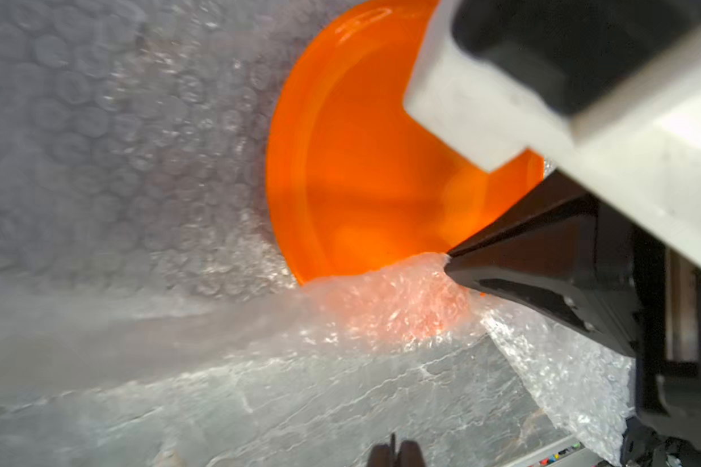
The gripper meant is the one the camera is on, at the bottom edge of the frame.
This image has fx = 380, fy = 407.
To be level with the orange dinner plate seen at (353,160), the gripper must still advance 12 cm.
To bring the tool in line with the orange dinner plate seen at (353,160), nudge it left.
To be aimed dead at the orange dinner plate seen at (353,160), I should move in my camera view up.
